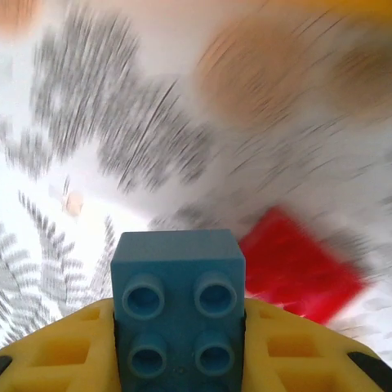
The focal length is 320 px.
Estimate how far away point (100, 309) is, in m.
0.083
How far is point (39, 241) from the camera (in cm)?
15.0
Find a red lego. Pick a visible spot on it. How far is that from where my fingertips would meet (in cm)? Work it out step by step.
Where the fingertips would meet: at (178, 317), depth ≈ 9.3 cm
Red lego: at (301, 273), depth ≈ 12.9 cm
Forward = object depth − fingertip depth = 12.9 − 9.3 = 3.6 cm
Right of the fingertips ≈ 5.0 cm
Down from the fingertips ≈ -0.4 cm
Straight-line distance = √(forward² + right² + down²) = √(3.6² + 5.0² + (-0.4)²) = 6.2 cm
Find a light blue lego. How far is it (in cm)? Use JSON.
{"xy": [179, 315], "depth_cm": 7.6}
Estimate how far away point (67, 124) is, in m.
0.137
